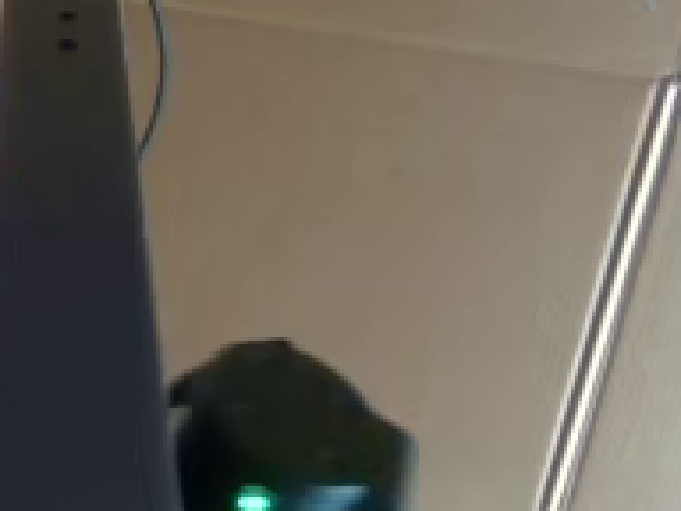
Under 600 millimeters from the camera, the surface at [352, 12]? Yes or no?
no
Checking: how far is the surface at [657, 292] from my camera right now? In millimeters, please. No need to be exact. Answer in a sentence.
The distance between the camera and the surface at [657, 292] comes out to 1009 millimeters.
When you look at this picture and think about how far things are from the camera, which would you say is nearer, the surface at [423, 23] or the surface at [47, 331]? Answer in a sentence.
Checking the surface at [423, 23] against the surface at [47, 331], the one with less depth is the surface at [47, 331].
